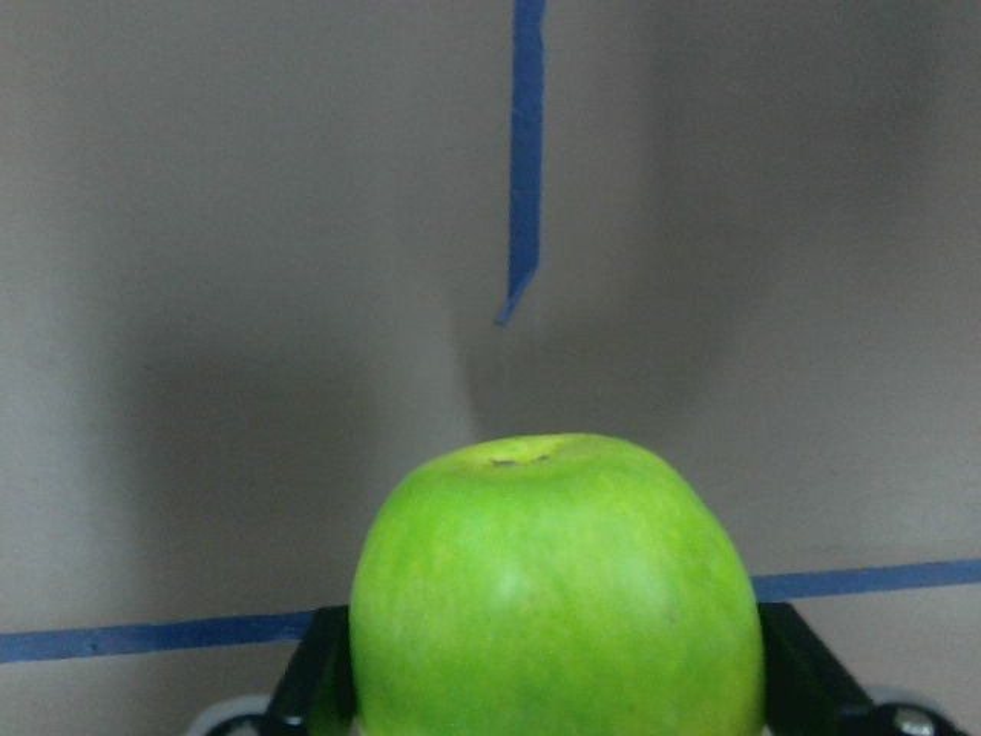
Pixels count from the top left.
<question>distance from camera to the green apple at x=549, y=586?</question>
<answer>Somewhere near 14.6 centimetres.</answer>
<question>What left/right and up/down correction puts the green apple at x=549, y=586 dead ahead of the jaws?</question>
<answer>About 0.1 centimetres left and 1.5 centimetres up.</answer>
